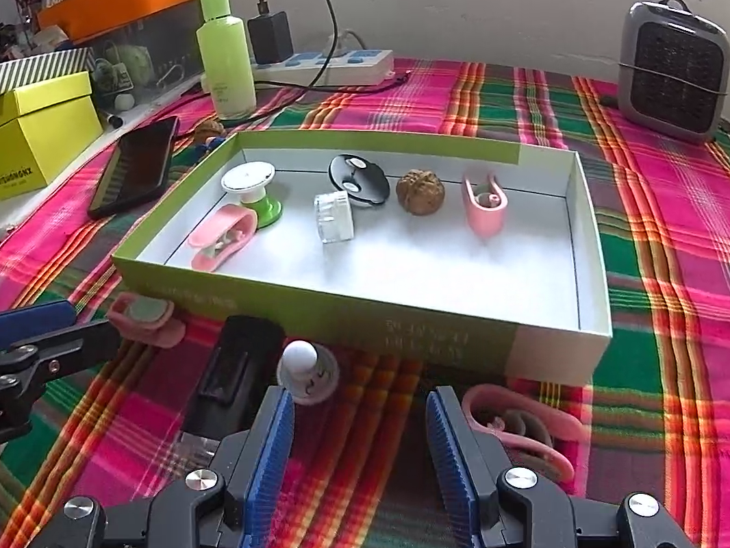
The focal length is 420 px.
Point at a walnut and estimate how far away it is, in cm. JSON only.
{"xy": [419, 190], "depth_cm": 23.3}
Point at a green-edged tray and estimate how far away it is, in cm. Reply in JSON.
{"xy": [589, 245], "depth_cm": 18.5}
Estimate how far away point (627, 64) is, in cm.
30.1
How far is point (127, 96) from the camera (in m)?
0.533
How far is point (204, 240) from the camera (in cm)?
21.5
